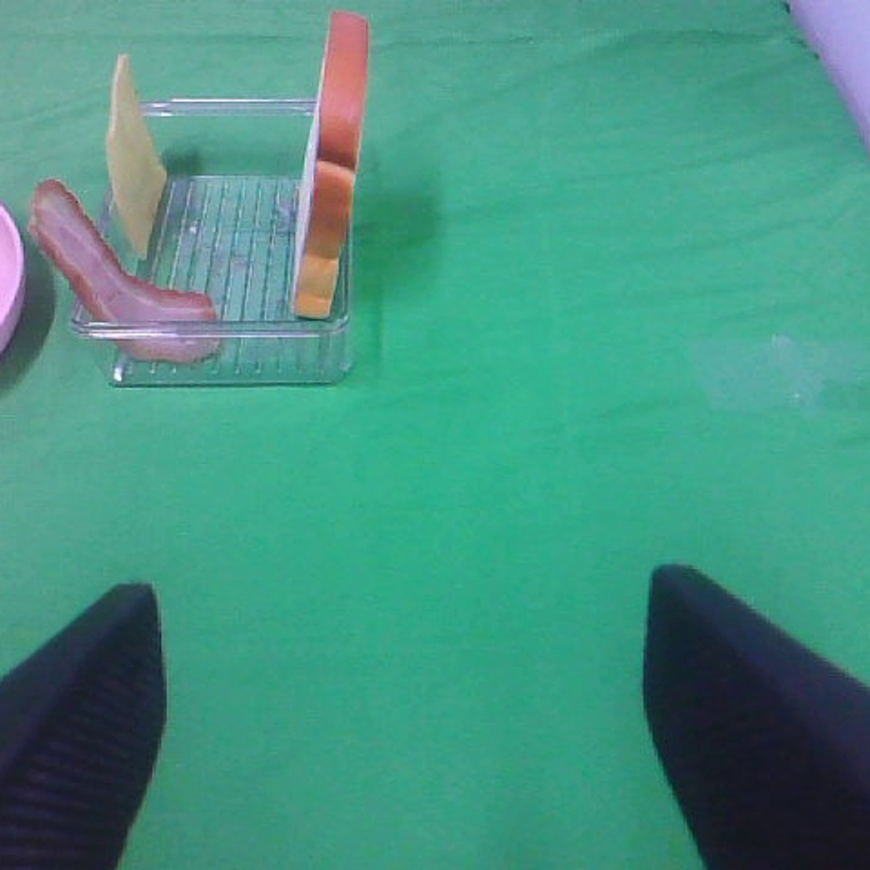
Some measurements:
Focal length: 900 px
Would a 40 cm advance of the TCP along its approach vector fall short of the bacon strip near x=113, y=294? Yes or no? No.
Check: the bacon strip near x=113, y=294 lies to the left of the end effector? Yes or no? Yes.
